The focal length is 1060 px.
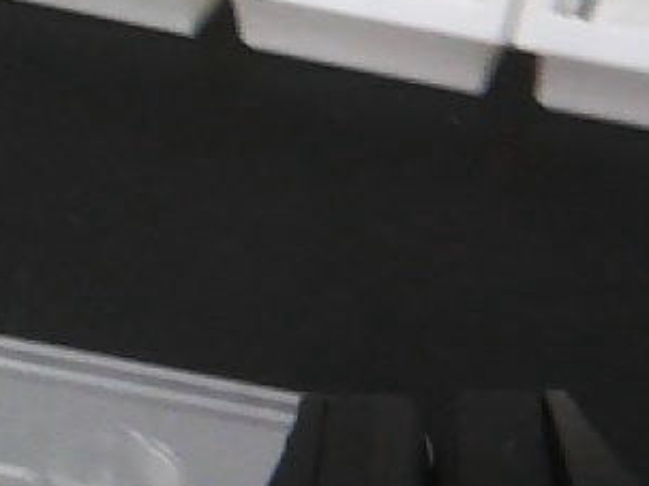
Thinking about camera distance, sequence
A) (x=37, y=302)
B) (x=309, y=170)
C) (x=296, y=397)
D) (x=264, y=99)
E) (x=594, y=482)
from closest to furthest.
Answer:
(x=594, y=482) < (x=296, y=397) < (x=37, y=302) < (x=309, y=170) < (x=264, y=99)

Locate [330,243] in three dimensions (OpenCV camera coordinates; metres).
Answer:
(0.002, 0.000, 0.457)

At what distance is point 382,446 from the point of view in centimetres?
9.6

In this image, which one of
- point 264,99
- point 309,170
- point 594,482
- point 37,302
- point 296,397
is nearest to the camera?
point 594,482

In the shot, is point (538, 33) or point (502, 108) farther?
point (502, 108)

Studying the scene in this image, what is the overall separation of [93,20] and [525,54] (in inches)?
9.08

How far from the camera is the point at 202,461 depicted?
38.4cm

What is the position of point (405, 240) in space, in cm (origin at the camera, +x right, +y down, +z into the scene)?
(3.5, -0.1, 45.5)

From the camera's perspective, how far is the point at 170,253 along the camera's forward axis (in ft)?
1.503

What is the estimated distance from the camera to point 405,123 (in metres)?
0.508

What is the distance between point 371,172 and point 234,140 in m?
0.069

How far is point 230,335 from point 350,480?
1.108ft

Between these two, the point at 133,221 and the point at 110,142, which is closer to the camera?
the point at 133,221

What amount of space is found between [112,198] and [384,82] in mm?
145

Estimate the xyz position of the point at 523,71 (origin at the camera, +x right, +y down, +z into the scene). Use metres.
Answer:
(0.101, -0.087, 0.529)

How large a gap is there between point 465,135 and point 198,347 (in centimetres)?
16.6

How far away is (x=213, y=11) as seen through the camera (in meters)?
0.575

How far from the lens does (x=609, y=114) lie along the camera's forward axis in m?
0.497

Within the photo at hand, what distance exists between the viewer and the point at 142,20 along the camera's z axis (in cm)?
56.7

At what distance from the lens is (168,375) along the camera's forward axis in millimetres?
410

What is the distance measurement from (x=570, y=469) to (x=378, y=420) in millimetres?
19

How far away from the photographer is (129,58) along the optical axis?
0.552m

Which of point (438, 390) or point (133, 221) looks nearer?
point (438, 390)
